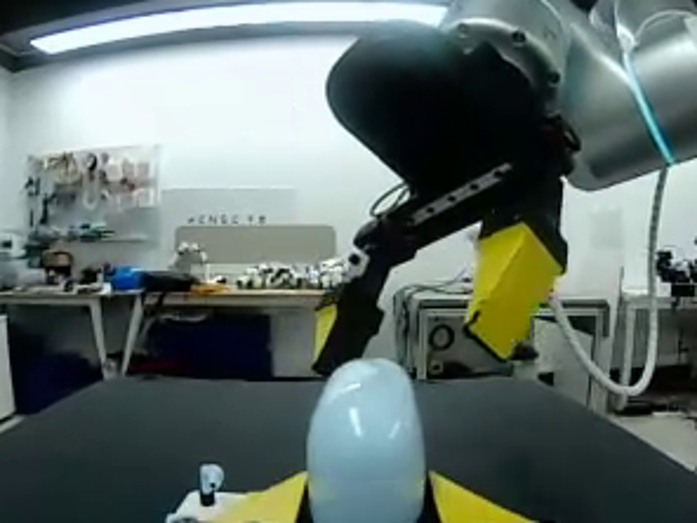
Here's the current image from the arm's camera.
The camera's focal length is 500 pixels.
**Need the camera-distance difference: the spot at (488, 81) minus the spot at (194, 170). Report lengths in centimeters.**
-295 centimeters

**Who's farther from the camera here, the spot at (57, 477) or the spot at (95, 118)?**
The spot at (95, 118)

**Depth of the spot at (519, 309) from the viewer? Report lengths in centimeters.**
15 centimeters

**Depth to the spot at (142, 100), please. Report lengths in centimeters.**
321 centimeters

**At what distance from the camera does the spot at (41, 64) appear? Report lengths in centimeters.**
324 centimeters

